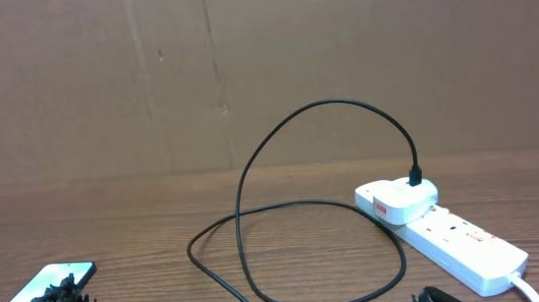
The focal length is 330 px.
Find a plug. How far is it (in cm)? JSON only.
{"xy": [403, 201], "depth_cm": 36.9}
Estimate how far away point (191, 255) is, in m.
0.41
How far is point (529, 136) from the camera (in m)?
0.55
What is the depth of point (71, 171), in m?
0.73
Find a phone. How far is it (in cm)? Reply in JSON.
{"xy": [57, 270], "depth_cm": 42.0}
